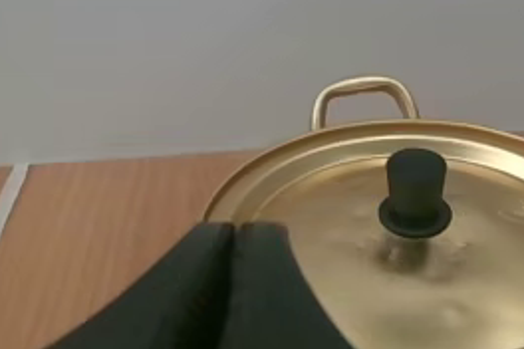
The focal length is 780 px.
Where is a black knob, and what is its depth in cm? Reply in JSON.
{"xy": [415, 211], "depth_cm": 28.5}
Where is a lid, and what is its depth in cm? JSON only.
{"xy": [459, 246], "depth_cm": 28.1}
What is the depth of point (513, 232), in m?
0.292
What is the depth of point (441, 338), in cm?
24.3
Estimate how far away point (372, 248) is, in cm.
28.0
